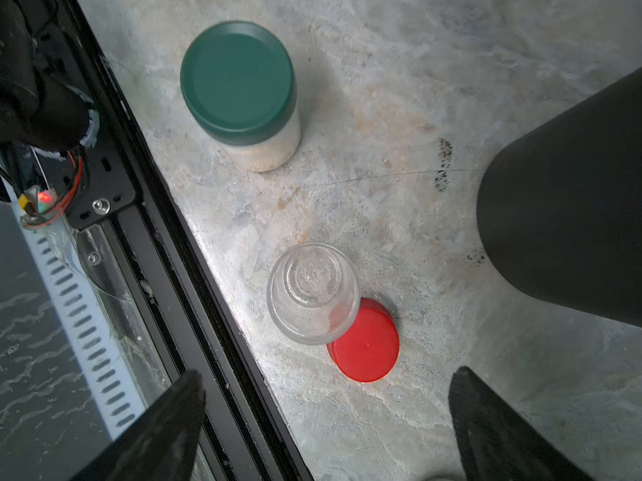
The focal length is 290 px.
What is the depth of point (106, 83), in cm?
32.8
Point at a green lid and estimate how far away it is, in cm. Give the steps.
Pixel: (236, 71)
Opposite edges: (185, 100), (291, 65)
Apparent span = sqrt((291 - 185)^2 + (100 - 65)^2) = 112 px
Actual span: about 8.0 cm
Depth = focal length * actual span / apparent span = 290 * 8.0 / 112 = 20.7 cm
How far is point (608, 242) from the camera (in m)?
0.183
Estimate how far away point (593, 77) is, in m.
0.352
